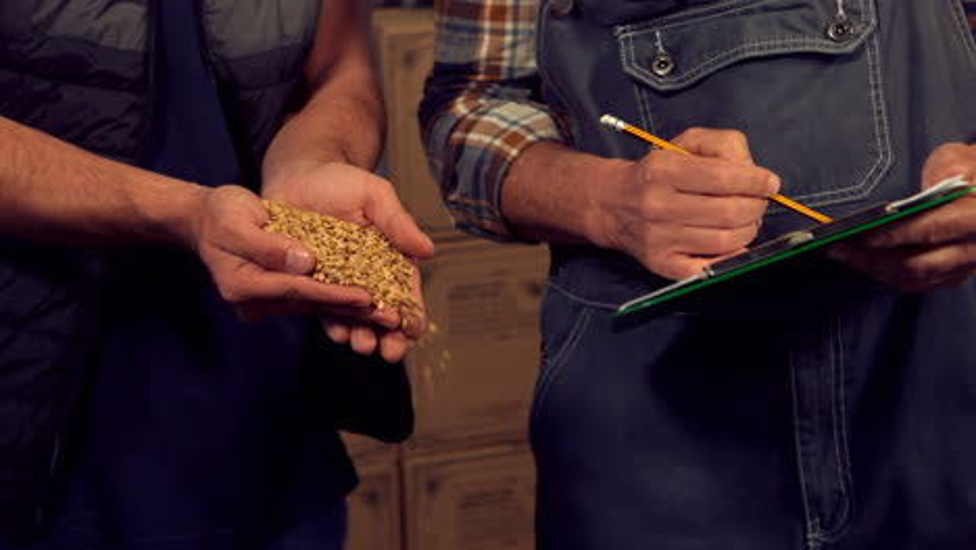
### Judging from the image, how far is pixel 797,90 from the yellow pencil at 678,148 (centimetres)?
11.0

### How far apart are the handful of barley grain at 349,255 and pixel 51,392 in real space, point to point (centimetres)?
22.7

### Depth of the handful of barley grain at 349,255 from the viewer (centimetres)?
114.3

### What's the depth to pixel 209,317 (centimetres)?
119.4

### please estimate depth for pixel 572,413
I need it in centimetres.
127.0

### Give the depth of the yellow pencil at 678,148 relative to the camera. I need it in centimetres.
116.2

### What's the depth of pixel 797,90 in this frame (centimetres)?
120.2

